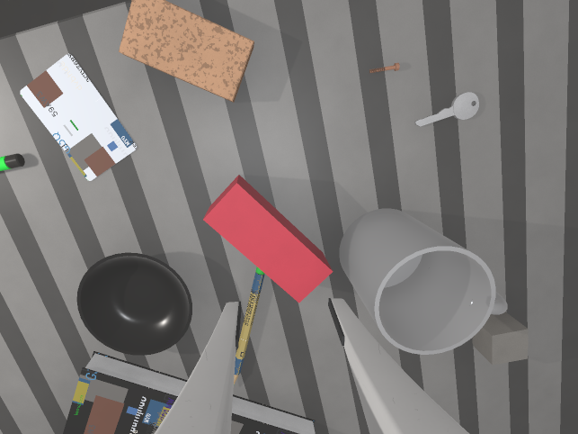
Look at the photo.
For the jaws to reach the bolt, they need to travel 88 mm right, 118 mm up and 160 mm forward.
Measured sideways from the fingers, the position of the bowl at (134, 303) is 132 mm left.
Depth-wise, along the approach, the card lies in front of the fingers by 159 mm.
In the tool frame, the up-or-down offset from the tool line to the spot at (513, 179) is 29 mm up.
